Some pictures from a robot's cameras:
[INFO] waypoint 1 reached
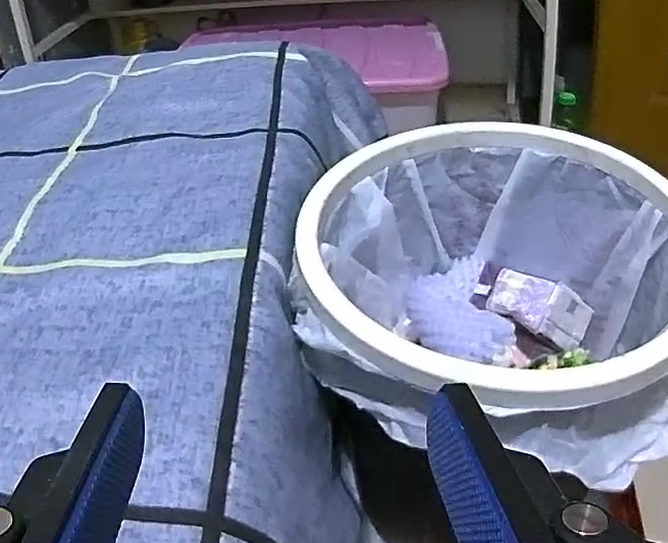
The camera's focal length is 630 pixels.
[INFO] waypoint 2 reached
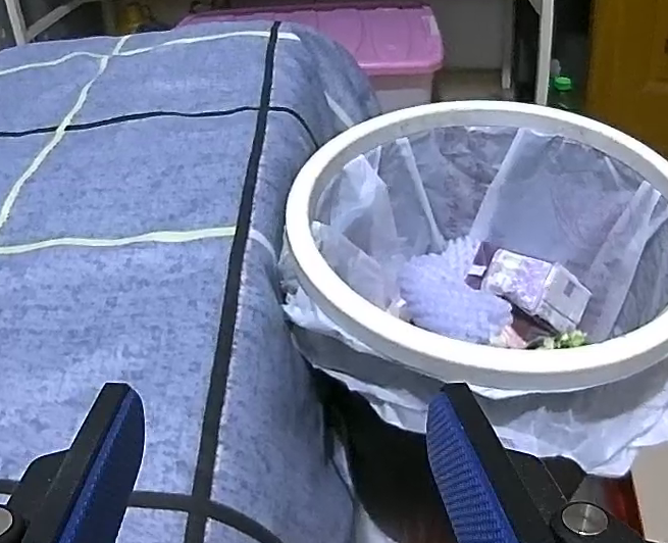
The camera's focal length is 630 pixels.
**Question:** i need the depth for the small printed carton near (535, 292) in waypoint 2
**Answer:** roughly 37.7 cm

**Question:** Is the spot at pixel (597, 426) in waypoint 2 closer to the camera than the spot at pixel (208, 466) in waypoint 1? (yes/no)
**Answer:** no

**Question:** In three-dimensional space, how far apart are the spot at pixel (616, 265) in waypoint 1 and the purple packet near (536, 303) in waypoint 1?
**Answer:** roughly 6.7 cm

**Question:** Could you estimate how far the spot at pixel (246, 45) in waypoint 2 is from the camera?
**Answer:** roughly 53.9 cm

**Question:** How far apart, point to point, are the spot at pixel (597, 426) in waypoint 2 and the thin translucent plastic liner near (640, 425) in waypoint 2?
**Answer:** roughly 3.2 cm

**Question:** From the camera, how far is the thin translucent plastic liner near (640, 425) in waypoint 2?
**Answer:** roughly 28.7 cm

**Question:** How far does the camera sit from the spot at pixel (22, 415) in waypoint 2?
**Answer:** roughly 23.5 cm

